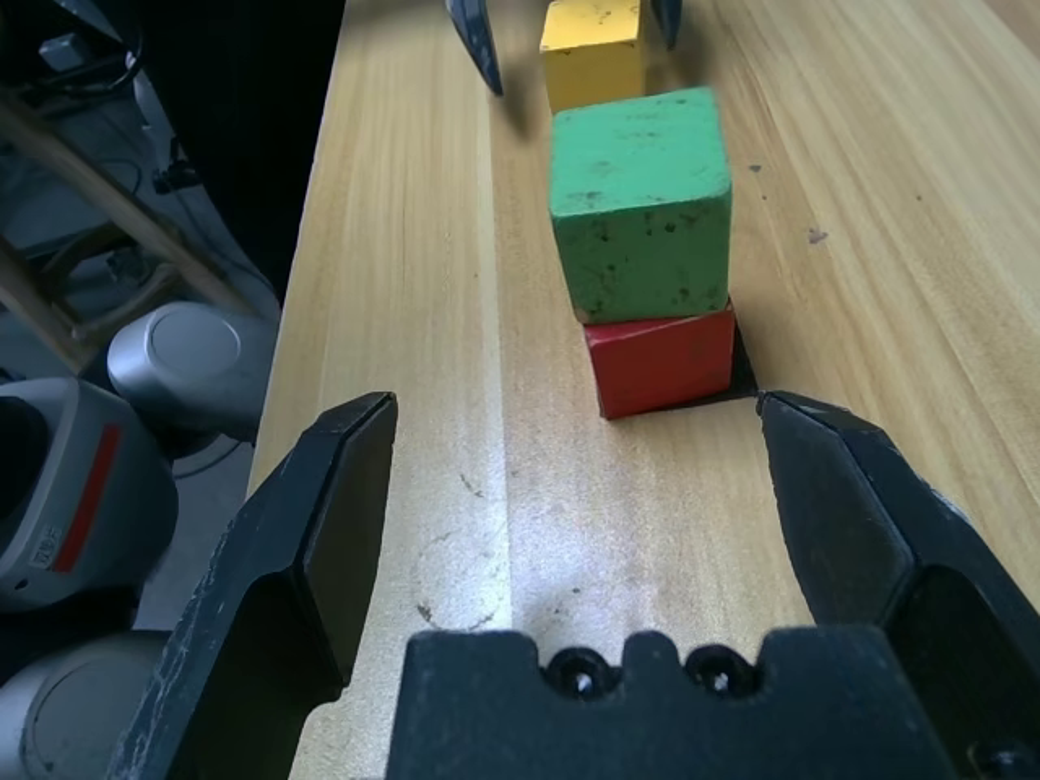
For my lab report, what is the width of the green block at pixel 641,199, in centimetres? Return JSON.
=> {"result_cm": 3.9}
the green block at pixel 641,199 or the yellow block at pixel 590,39 nearer to camera
Return JSON.
=> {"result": "green block"}
Could you tell me how long the green block at pixel 641,199 is in the real world, in centimetres? Return JSON.
=> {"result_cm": 5.4}
